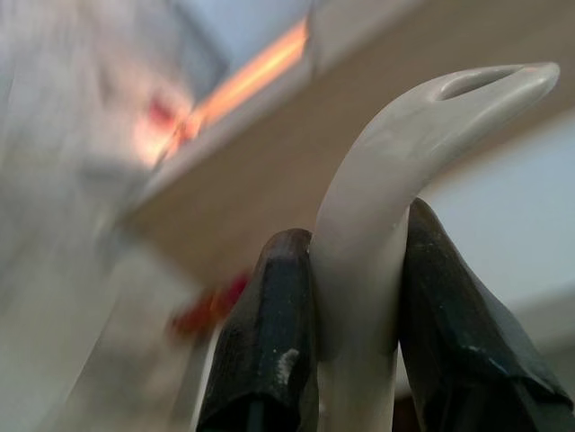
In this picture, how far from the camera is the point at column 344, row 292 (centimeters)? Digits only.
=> 7.3
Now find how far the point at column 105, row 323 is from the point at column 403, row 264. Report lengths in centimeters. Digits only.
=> 108.4
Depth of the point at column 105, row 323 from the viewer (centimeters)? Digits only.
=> 98.3
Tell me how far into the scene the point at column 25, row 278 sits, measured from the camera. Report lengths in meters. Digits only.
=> 0.870
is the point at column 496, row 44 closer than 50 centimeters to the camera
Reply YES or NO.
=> NO
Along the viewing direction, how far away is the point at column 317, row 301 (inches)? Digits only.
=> 3.0
